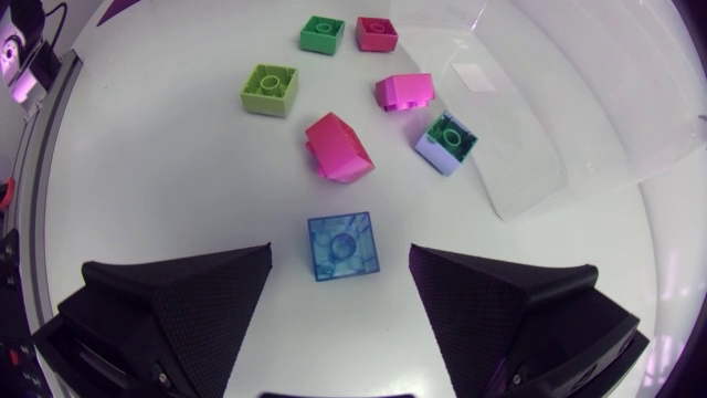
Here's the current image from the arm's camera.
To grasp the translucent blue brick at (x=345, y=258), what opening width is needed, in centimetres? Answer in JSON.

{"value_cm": 3.0}

